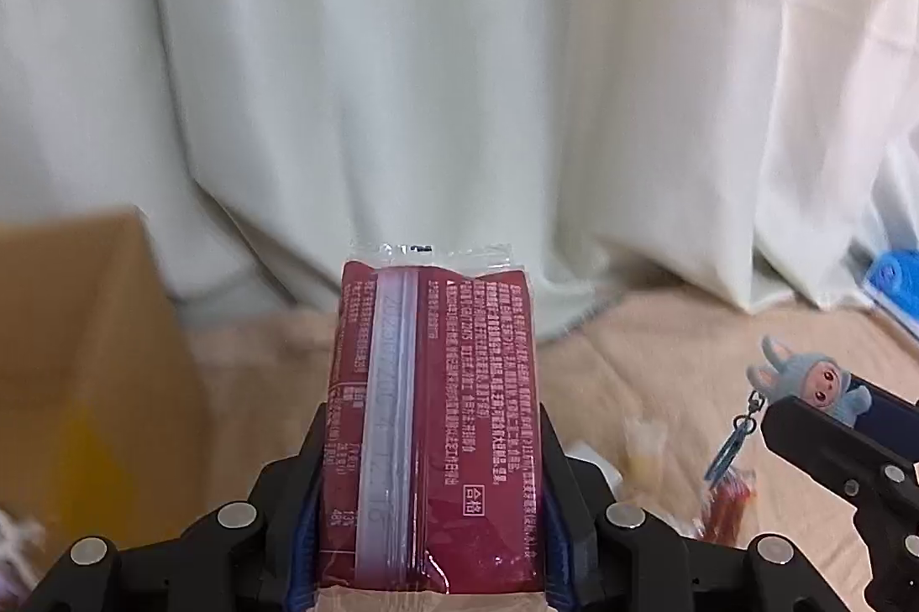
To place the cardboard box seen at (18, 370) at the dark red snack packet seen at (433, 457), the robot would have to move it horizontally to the right in the image.
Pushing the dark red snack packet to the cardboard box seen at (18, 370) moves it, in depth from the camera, farther
